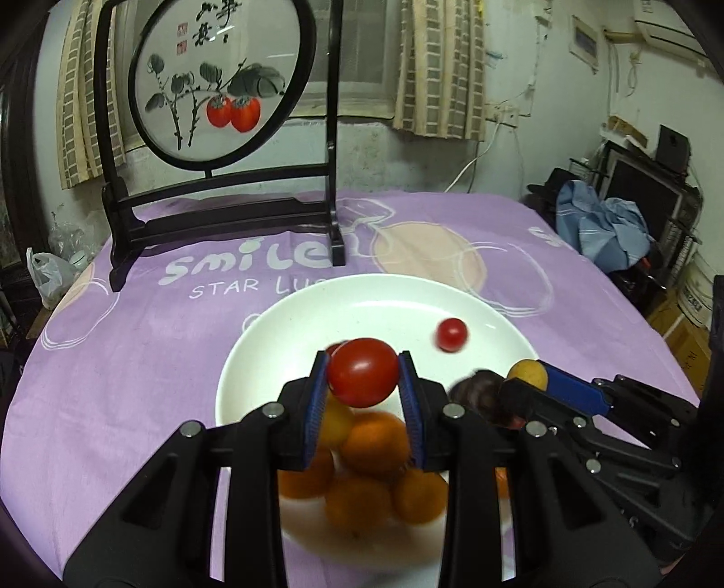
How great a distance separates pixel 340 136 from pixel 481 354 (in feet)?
2.90

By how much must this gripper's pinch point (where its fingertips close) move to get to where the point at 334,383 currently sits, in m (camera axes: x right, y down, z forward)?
(-0.011, 0.003, -0.026)

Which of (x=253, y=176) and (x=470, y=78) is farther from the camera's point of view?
(x=470, y=78)

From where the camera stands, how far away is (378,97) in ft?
2.73

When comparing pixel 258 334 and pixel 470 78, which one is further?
pixel 470 78

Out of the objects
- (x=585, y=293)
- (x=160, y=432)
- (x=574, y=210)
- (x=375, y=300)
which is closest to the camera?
(x=160, y=432)

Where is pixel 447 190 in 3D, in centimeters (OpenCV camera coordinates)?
(35.0, -40.0, 106.0)

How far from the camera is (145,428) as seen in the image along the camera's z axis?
0.15 metres

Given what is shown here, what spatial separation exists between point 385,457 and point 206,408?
0.15 m

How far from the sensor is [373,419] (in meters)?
0.15

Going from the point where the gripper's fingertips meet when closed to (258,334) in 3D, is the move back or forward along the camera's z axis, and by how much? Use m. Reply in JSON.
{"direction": "forward", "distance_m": 0.085}

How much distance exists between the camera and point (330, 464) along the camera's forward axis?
0.13m

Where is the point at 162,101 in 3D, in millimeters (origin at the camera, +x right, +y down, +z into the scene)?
(-272, -254, 239)

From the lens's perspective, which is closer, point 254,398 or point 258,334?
point 254,398

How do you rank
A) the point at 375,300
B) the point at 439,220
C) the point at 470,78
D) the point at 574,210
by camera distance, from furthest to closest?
1. the point at 574,210
2. the point at 470,78
3. the point at 439,220
4. the point at 375,300

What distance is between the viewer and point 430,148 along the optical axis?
37.15 inches

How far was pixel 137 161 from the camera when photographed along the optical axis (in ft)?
2.30

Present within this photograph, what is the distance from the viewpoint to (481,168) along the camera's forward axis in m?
1.02

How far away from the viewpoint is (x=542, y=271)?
1.130ft

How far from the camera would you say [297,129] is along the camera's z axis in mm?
821

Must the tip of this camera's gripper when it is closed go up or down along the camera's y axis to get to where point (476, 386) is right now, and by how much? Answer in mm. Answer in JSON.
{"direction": "down", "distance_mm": 30}

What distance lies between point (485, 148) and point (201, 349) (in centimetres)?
117.5

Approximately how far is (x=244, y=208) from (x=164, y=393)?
266mm

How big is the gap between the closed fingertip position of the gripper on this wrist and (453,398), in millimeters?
92

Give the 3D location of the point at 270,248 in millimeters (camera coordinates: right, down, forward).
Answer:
(-125, -53, 362)

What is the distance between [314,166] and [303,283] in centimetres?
15.8

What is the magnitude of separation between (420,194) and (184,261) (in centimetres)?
42.8
